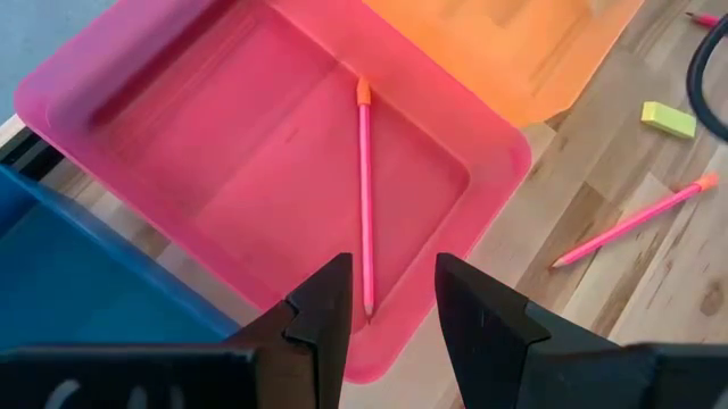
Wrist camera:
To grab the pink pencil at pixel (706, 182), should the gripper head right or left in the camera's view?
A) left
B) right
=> B
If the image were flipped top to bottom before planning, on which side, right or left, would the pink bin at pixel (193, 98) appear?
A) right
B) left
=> B
